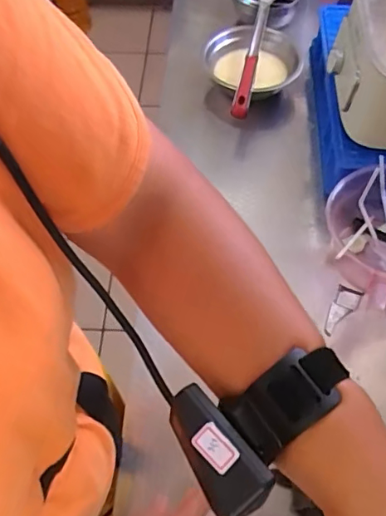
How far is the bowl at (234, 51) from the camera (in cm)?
85.8
